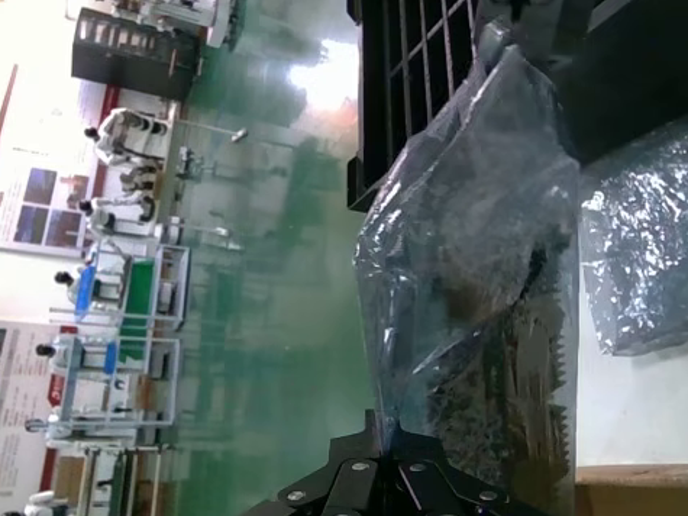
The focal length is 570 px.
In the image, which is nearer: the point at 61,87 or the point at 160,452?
the point at 160,452

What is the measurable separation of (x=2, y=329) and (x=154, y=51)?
12.877 feet

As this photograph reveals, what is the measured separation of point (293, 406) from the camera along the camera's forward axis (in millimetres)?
3427

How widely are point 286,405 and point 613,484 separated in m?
3.248

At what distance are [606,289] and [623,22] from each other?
21.0 cm

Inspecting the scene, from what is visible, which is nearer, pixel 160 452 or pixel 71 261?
pixel 160 452

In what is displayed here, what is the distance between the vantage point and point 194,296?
21.421 feet

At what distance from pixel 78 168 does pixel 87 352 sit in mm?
2656

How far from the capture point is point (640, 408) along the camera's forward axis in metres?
0.445

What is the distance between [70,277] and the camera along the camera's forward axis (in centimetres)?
673.1

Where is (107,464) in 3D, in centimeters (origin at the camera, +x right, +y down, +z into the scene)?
(-244.4, 213.1, 607.2)

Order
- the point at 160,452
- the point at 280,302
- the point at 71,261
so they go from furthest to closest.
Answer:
the point at 71,261 > the point at 160,452 > the point at 280,302

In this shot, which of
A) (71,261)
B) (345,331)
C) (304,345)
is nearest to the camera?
(345,331)

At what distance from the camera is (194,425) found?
5.678m

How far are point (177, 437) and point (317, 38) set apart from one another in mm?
4522

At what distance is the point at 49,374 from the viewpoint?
22.821 ft

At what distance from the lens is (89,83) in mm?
7895

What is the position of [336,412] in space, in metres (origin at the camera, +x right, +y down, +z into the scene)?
(-0.034, 0.767, 2.902)

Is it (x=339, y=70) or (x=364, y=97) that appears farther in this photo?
(x=339, y=70)

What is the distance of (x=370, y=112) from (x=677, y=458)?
0.443m

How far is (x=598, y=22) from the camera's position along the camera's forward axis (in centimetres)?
33.6

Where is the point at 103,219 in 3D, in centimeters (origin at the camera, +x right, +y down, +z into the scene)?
(-281.9, -45.7, 671.6)

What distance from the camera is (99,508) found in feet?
19.652
